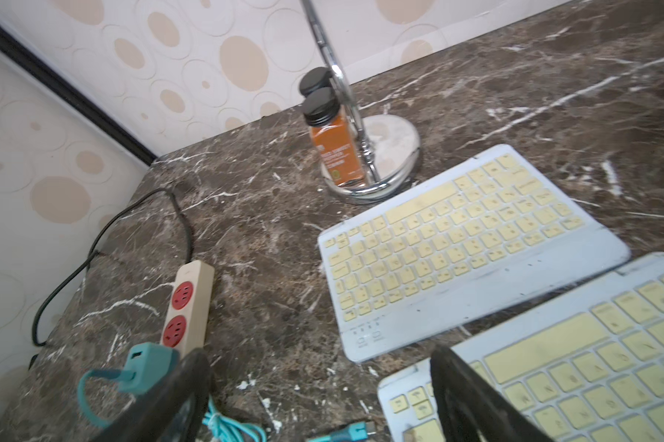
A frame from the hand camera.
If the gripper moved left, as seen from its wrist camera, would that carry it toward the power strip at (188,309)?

yes

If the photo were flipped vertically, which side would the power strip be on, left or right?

left

